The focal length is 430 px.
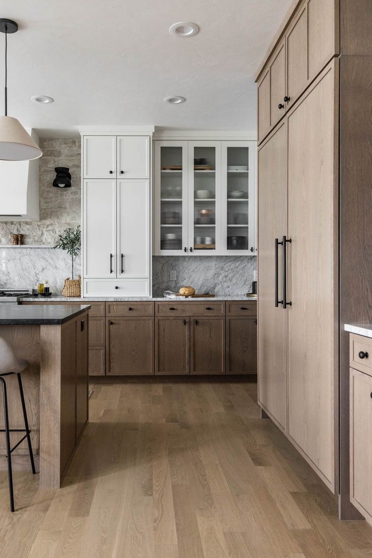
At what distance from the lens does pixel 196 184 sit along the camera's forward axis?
489 cm

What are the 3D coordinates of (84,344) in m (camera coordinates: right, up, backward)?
(-0.72, -0.47, -3.09)

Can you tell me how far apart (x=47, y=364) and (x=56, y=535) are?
804 mm

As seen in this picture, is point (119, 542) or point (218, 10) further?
point (218, 10)

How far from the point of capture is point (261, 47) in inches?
120

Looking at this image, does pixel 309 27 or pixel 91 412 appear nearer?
pixel 309 27

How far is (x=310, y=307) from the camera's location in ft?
7.43

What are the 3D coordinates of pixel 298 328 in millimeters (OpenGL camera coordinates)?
(636, -280, -2449)

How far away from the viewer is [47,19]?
2.73 m

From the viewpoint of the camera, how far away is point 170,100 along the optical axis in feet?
13.1

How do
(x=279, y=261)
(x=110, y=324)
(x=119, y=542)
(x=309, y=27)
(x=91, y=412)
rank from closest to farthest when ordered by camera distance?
1. (x=119, y=542)
2. (x=309, y=27)
3. (x=279, y=261)
4. (x=91, y=412)
5. (x=110, y=324)

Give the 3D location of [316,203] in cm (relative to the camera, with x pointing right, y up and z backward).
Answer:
(65, 38, -216)

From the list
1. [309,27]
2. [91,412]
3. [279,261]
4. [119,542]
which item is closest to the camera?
[119,542]

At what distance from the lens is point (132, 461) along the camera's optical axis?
2629 millimetres

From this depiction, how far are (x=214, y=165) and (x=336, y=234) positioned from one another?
3.12 m

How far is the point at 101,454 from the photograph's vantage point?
2.74 metres

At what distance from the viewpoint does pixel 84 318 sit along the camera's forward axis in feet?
10.2

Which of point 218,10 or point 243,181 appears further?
point 243,181

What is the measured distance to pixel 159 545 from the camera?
1.80 metres

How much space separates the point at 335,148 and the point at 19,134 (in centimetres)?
178

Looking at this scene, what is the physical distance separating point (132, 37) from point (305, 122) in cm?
142

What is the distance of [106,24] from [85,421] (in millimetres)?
2709

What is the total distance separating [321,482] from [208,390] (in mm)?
1987
